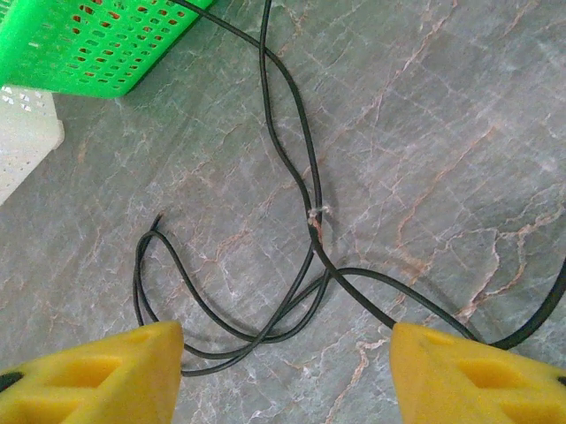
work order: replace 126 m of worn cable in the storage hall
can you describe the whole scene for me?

a black cable lies in loose loops across a grey, marble-patterned surface. part of a green plastic basket and a white plastic item show at the upper left. two yellow gripper fingers poke in from the bottom.

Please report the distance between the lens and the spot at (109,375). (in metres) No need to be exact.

0.06 metres

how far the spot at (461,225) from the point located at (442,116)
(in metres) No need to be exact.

0.05 metres

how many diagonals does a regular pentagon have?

a regular pentagon has five diagonals.

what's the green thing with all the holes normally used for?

it's a plastic basket, normally used for holding or carrying things.

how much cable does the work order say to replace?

126 m

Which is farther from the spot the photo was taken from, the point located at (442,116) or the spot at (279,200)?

the spot at (279,200)

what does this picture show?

it shows a tangled black cable on a grey veined surface, with yellow gripper fingers in front and a green basket in the corner.

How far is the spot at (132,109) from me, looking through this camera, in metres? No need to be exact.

0.26 metres

